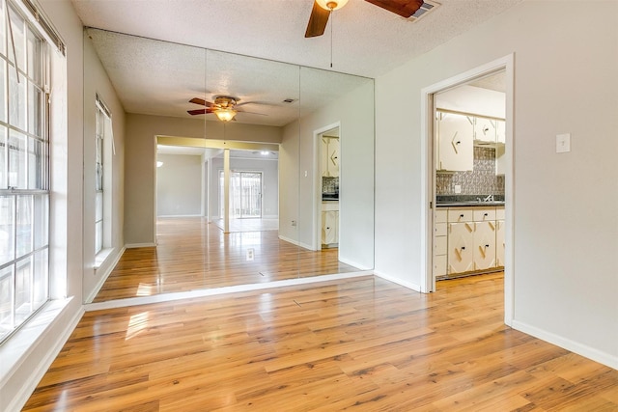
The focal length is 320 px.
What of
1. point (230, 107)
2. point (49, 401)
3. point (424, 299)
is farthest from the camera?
point (230, 107)

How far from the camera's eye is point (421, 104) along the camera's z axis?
10.6 ft

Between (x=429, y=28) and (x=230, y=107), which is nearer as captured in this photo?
(x=429, y=28)

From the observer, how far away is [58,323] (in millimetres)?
2008

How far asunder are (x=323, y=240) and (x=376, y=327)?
2.16 meters

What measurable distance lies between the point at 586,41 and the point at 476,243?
2.44 meters

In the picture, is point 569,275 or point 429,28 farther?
point 429,28

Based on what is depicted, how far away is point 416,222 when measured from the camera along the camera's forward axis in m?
3.34

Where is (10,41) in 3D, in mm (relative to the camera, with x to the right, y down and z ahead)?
(-1543, -847, 1643)

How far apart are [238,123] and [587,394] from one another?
3.75 meters

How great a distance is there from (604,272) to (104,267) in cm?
437

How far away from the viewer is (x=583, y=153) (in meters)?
1.99

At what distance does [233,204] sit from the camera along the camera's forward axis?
4277 mm

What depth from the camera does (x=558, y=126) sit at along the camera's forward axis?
211 centimetres

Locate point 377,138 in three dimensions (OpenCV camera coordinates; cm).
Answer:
(84, -83, 392)

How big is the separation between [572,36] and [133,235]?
532 cm

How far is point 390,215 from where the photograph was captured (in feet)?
12.2

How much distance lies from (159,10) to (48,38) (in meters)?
0.82

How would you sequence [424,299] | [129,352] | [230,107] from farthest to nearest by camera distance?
1. [230,107]
2. [424,299]
3. [129,352]

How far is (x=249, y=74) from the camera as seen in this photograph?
354 centimetres

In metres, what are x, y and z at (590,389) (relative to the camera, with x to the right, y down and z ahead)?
(1.46, 0.95, 1.65)

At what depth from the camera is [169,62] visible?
3262 millimetres

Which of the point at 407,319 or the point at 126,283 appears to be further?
the point at 126,283
